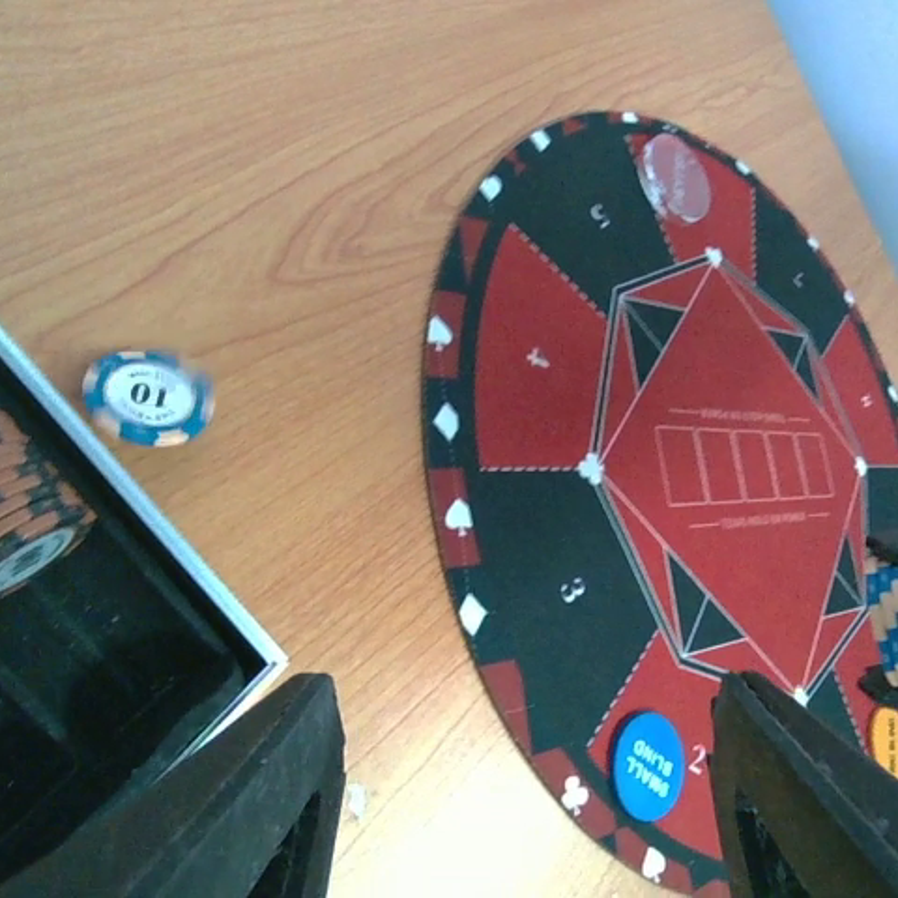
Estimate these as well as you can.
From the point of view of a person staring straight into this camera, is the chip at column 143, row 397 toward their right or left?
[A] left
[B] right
B
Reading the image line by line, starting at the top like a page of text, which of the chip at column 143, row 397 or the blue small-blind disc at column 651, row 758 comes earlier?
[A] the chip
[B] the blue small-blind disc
A
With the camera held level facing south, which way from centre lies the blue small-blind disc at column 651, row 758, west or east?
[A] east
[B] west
B
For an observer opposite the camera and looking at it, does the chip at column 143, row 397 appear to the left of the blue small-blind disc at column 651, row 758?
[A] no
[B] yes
A
